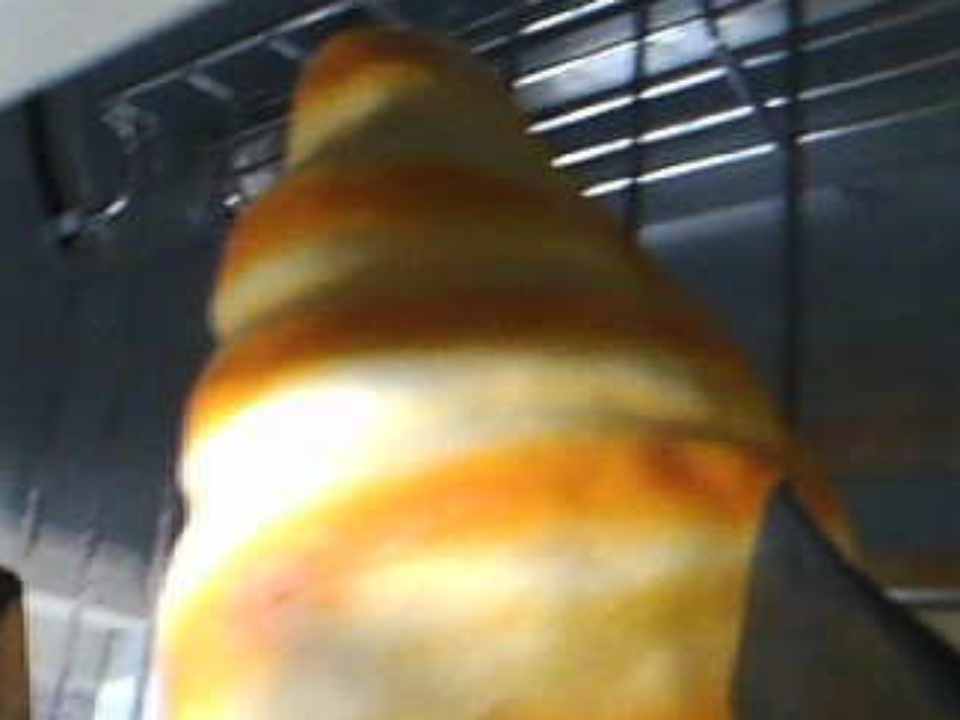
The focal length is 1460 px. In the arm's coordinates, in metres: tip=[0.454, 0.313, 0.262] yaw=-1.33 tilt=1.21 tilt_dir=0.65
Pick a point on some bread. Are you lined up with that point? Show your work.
Bread: at (472, 597)
Spot straight below the gripper: (489, 702)
Gap right in the image ≈ 0.002 m
Gap up in the image ≈ 0.008 m
Image right, in the arm's axes = (cos(yaw), sin(yaw)) = (cos(-1.33), sin(-1.33)) = (0.238, -0.971)
Image up, in the arm's axes = (-sin(yaw), cos(yaw)) = (0.971, 0.238)
Move = gap right · image right + gap up · image up = 0.002 · (0.238, -0.971) + 0.008 · (0.971, 0.238) = (0.008, 0.000) m
New position = tip + move = (0.454, 0.313) + (0.008, 0.000) = (0.462, 0.313) m
Distance to move = √(0.008² + 0.000²) = 0.008 m
Lined up (within 0.02 m)? 0.008 < 0.02, so yes
